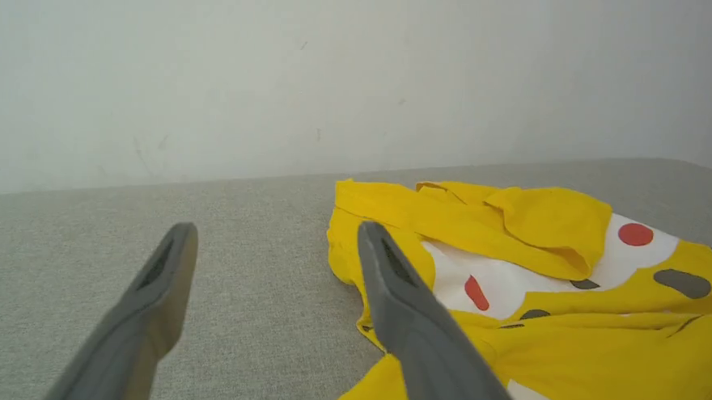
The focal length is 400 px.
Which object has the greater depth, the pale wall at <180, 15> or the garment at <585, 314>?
the pale wall
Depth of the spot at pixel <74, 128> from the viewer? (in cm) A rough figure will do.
48 cm
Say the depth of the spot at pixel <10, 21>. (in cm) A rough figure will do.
39 cm
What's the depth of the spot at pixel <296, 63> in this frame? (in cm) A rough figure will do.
52 cm
